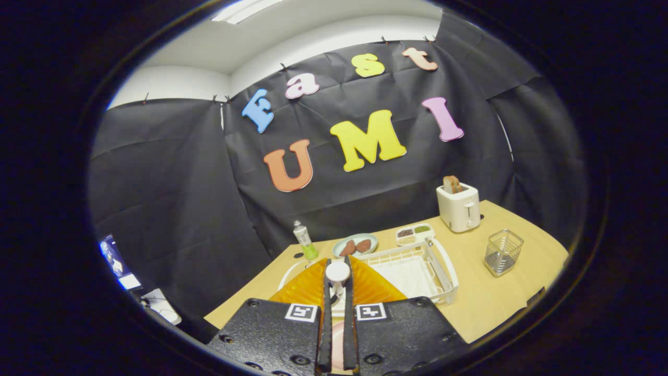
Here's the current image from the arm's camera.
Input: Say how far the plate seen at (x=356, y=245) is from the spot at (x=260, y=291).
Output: My estimate is 470mm.
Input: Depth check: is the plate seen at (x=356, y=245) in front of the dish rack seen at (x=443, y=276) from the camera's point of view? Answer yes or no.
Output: no
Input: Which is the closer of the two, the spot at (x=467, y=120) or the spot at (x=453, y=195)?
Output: It's the spot at (x=453, y=195).
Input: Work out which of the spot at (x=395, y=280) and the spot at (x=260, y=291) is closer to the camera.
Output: The spot at (x=395, y=280).
